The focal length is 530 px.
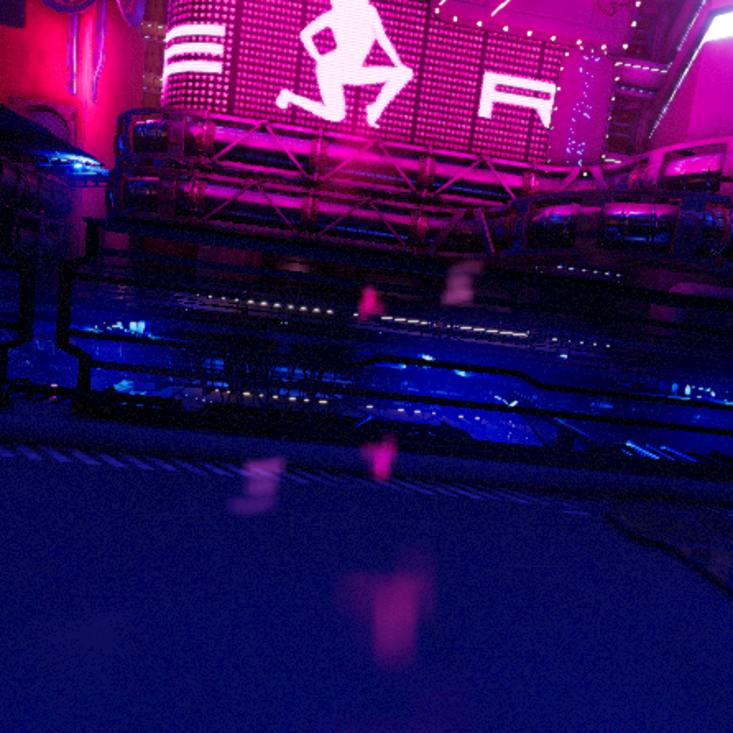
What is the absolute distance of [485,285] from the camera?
28.5 metres

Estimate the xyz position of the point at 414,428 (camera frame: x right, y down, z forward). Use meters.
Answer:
(0.56, 0.71, 6.01)

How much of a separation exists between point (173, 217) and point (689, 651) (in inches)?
975

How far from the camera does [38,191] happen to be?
2917cm

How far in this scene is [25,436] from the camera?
126 inches

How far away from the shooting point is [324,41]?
2447cm

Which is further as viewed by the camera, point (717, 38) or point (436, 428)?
point (717, 38)

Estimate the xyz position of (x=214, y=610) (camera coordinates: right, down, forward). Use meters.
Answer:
(-0.51, 0.83, 1.78)

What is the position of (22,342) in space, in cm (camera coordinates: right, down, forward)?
(-215, -15, 333)

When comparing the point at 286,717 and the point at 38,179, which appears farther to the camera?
the point at 38,179

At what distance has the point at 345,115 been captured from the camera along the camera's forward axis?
81.9 ft

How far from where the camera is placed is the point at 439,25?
81.1ft

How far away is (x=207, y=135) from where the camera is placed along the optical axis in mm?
23374

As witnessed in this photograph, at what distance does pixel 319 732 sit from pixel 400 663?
1.21 ft

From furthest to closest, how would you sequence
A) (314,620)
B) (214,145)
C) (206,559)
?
(214,145)
(206,559)
(314,620)

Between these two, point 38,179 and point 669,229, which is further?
point 38,179

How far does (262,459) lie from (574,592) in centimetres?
195

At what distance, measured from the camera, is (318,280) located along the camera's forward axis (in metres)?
3.43

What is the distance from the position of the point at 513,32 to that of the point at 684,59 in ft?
27.8

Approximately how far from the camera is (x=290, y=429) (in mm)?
3510

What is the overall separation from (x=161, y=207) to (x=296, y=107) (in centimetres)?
782

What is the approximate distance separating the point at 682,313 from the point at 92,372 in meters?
21.4

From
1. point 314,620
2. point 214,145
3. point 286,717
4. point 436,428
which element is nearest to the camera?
point 286,717
